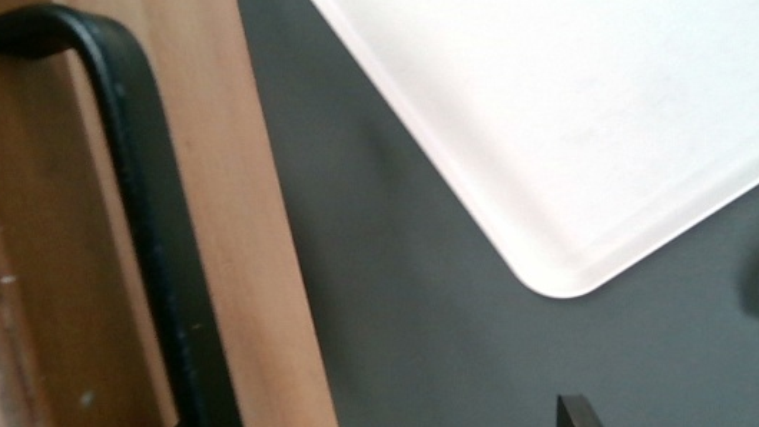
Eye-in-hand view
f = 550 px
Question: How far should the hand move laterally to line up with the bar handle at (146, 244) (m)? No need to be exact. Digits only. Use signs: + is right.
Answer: -0.05

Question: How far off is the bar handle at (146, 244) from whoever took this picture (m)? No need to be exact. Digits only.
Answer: 0.11

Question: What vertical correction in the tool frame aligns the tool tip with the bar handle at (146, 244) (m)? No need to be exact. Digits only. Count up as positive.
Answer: 0.05

